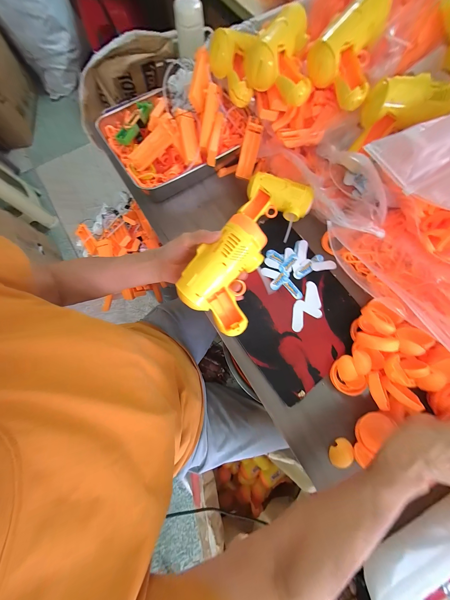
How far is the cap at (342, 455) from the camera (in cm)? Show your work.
Edges: (341, 437), (341, 469)
True span ≈ 5.0 cm
Span in pixels = 469 - 437 = 32 px
Focal length ≈ 200 px
Distance = focal length · true span / span in pixels = 200 · 5.0 / 32 = 31.2 cm
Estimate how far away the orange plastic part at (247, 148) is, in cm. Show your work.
Edges: (257, 118), (243, 179)
True span ≈ 13.3 cm
Span in pixels = √((257 - 243)² + (179 - 118)²) = 63 px
Distance = focal length · true span / span in pixels = 200 · 13.3 / 63 = 42.2 cm
